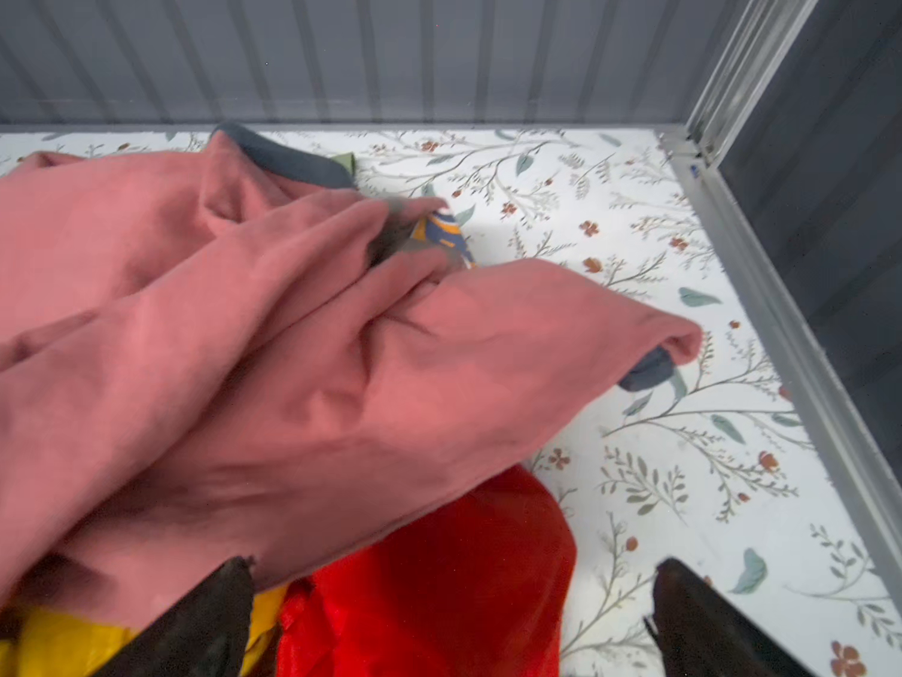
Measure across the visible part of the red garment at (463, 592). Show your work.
Real size ≈ 12.0 cm
Opposite edges: (289, 592), (566, 592)
Apparent size = 566 - 289 = 277 px
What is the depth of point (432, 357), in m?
0.155
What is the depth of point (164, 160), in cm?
15.3
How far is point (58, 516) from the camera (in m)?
0.087
